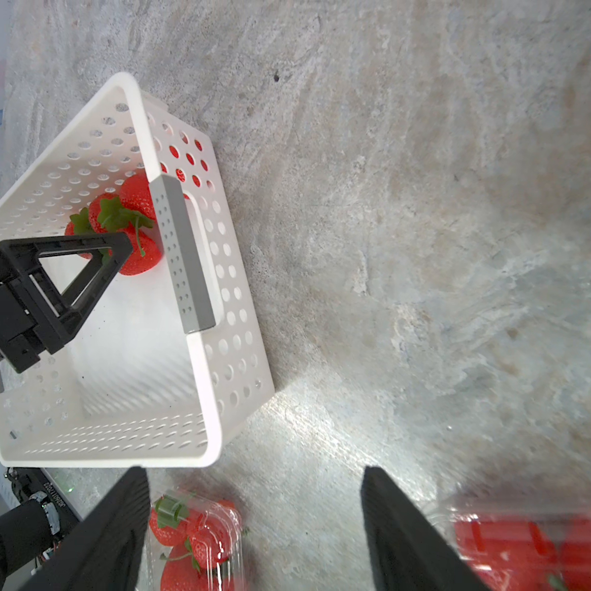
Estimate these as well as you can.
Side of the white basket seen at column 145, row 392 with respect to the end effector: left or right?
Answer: Left.
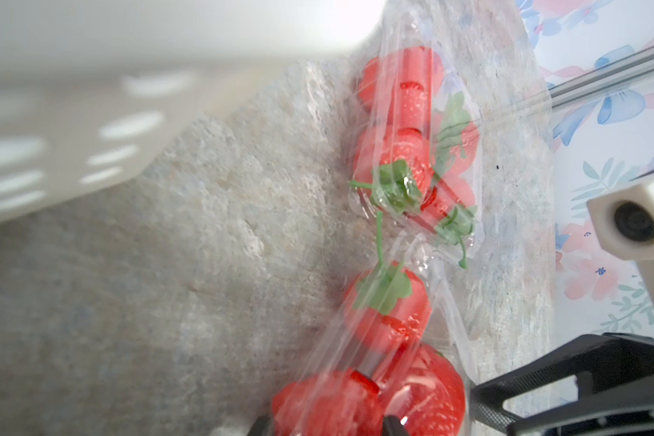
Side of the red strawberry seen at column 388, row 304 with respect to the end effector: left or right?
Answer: Right.
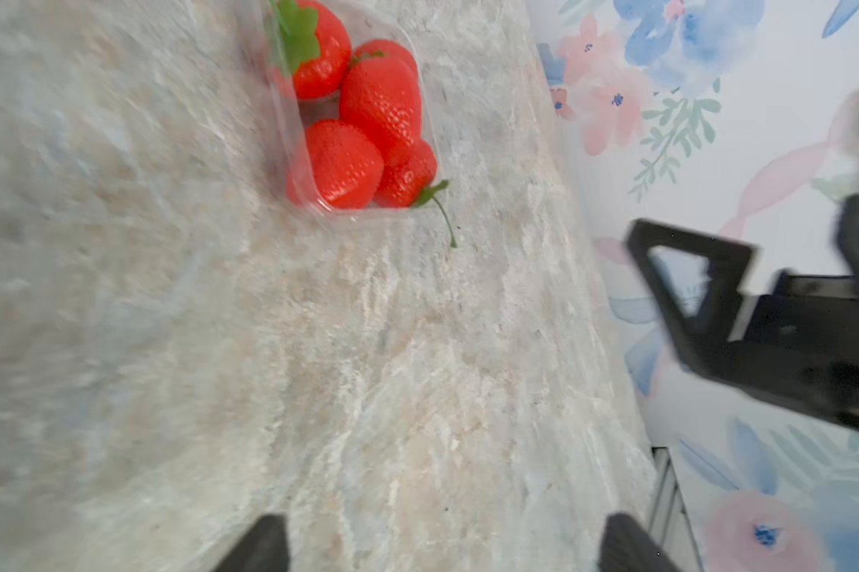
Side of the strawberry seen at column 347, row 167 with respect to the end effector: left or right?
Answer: Left.
